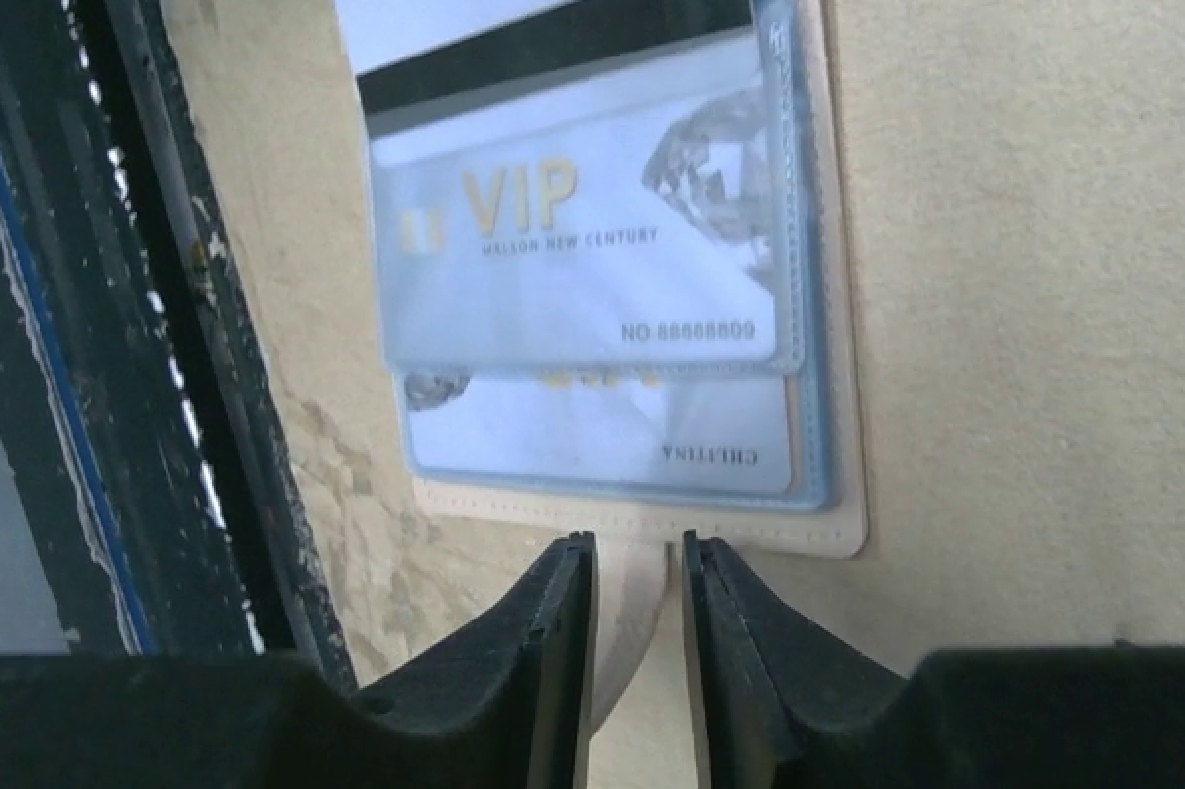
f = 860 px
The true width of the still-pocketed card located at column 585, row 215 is 1.9 in.
